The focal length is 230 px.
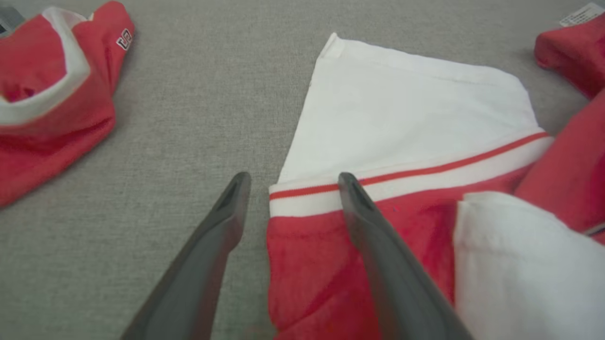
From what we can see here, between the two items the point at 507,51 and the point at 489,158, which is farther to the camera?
the point at 507,51

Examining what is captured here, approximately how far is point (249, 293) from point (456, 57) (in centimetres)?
20.6

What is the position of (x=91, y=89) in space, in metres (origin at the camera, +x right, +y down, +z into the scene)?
(-0.115, -0.042, 0.122)

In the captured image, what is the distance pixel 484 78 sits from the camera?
15.2cm

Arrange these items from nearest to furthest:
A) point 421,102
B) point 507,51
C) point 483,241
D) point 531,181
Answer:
point 483,241 → point 531,181 → point 421,102 → point 507,51

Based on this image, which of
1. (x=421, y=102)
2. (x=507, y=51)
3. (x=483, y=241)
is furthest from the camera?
(x=507, y=51)

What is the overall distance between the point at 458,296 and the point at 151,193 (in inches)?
5.67

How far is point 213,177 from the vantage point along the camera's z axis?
12.5 centimetres

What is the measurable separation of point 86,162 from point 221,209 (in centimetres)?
11.1

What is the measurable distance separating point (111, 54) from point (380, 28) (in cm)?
20.7

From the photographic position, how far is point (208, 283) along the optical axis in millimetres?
63

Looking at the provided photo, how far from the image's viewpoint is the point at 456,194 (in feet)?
0.360

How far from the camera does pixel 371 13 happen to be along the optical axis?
8.09 inches

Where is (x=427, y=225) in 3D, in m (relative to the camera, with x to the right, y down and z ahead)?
(0.055, 0.026, 0.101)

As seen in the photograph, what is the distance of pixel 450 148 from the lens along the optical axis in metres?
0.126

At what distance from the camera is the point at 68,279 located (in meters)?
0.103

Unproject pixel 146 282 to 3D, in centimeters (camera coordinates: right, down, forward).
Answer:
(-7.0, 5.3, 10.2)

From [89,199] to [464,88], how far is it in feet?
0.763

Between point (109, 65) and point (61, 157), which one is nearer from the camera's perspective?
point (61, 157)

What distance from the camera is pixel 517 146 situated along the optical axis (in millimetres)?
123

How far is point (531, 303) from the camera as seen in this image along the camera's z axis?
64 mm

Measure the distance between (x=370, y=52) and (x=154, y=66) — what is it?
0.161 meters

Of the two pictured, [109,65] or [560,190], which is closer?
[560,190]
